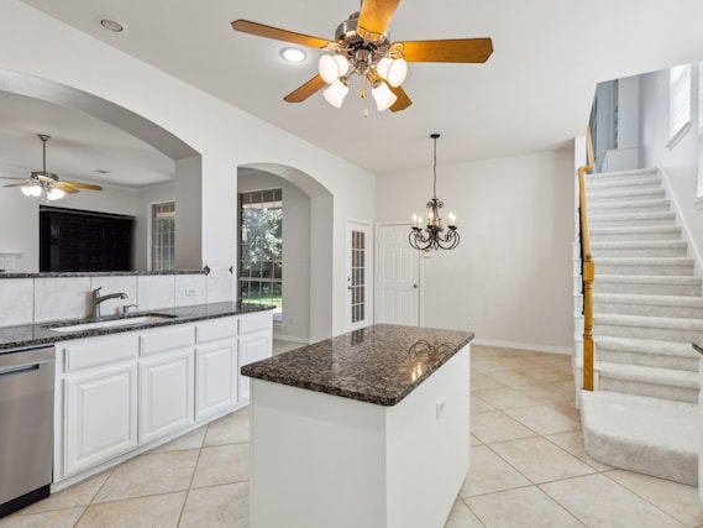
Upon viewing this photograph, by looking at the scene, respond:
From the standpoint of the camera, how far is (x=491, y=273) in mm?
5675

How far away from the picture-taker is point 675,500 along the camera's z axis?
2018 mm

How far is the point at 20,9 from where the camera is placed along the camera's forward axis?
7.62 feet

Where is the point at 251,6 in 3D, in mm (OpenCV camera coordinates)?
(-626, -1611, 2356)

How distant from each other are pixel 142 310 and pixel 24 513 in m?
1.36

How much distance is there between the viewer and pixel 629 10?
2326mm

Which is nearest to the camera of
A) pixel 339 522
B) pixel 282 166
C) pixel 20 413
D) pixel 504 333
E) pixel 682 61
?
pixel 339 522

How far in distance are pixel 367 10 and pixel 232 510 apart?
2.48 metres

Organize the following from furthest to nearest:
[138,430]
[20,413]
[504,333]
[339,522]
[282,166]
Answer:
[504,333]
[282,166]
[138,430]
[20,413]
[339,522]

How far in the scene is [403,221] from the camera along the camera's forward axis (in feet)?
21.0

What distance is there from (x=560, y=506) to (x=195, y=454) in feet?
7.37

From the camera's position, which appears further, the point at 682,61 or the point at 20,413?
the point at 682,61

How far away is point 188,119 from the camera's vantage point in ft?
11.0

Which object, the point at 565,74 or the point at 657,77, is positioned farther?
the point at 657,77

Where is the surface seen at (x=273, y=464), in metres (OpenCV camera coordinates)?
(-0.29, 0.74, 1.40)

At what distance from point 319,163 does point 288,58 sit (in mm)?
2281

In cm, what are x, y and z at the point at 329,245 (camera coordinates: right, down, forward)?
(-33, -28, 559)

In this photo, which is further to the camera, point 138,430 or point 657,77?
point 657,77

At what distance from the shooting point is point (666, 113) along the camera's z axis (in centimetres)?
485

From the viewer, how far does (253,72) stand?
10.3ft

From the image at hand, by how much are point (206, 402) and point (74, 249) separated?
606 cm

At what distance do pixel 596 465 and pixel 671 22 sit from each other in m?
2.95

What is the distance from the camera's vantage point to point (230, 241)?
372 cm
